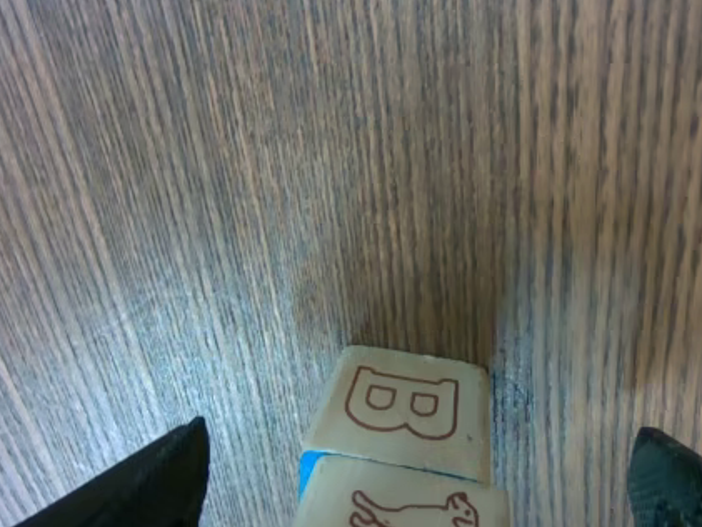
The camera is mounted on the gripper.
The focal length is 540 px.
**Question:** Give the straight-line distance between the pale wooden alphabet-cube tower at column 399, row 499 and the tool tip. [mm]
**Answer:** 18 millimeters

